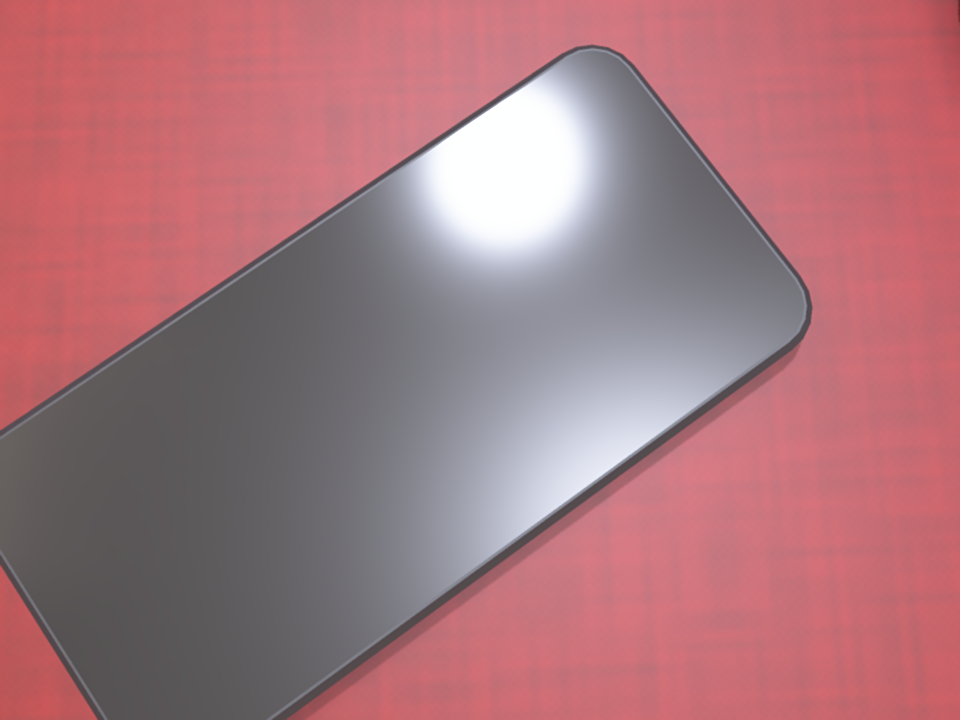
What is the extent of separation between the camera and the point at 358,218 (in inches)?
7.95

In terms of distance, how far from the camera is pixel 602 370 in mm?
197

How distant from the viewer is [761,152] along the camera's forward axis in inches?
8.41

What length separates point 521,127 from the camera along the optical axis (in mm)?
205

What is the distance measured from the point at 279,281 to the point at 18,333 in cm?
5.2

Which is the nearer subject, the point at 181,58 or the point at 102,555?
the point at 102,555

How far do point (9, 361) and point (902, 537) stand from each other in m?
0.169

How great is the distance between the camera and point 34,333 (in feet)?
0.675

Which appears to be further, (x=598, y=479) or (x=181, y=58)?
(x=181, y=58)

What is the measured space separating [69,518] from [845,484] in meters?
0.140

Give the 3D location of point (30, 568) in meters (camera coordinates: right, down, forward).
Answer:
(-0.078, 0.036, 0.190)

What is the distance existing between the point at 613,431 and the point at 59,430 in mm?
99

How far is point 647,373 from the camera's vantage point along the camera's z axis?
0.647 ft

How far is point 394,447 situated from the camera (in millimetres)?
194

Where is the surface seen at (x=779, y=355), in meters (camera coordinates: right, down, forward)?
(0.055, -0.001, 0.199)

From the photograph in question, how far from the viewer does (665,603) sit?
0.198 meters

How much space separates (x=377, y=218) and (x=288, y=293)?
21 millimetres

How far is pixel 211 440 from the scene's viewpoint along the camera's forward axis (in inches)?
7.65

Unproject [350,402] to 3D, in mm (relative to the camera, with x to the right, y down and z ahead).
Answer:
(-23, 8, 196)

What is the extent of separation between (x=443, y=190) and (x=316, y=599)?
7.7 centimetres
